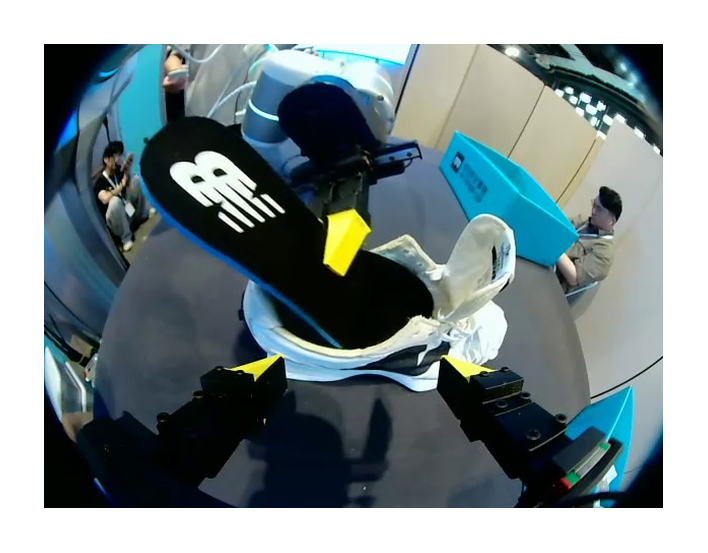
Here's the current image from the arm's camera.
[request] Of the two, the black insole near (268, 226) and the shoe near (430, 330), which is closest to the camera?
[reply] black insole
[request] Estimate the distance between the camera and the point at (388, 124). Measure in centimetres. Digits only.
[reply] 20.8
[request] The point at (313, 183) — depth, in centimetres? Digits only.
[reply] 17.6
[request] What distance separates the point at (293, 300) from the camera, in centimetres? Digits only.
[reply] 10.9
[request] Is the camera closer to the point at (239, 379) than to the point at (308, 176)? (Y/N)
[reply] Y
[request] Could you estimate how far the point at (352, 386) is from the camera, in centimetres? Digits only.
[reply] 19.7
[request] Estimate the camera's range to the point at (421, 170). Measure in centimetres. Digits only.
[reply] 53.7
